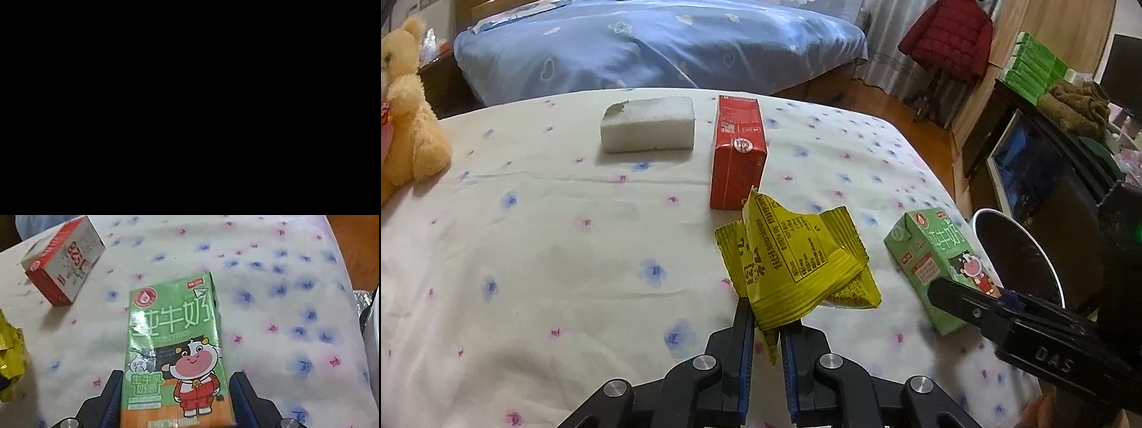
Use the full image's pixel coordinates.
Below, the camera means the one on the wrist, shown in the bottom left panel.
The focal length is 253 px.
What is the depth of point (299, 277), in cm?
14.2
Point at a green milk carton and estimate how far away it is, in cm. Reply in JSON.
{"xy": [176, 354], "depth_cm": 10.5}
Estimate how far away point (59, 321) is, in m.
0.196
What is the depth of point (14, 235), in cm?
159.4
